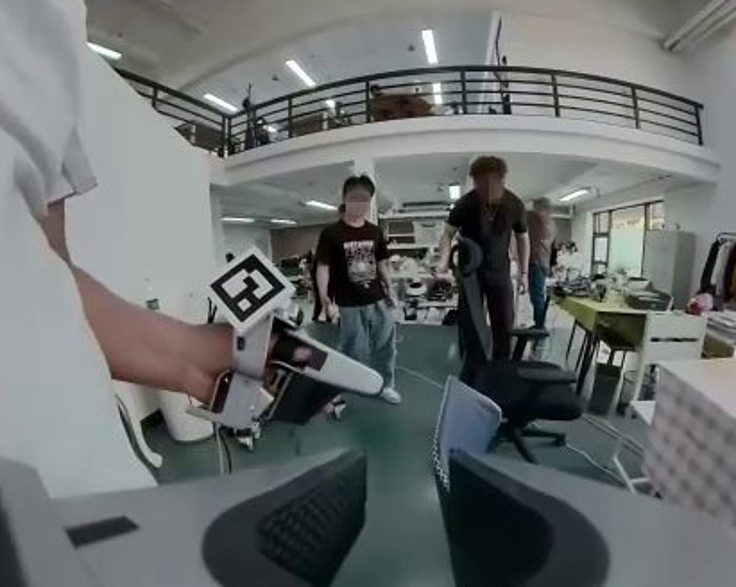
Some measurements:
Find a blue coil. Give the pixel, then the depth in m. not in this picture
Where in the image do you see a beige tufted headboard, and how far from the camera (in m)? can't see any beige tufted headboard
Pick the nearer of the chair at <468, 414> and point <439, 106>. the chair at <468, 414>
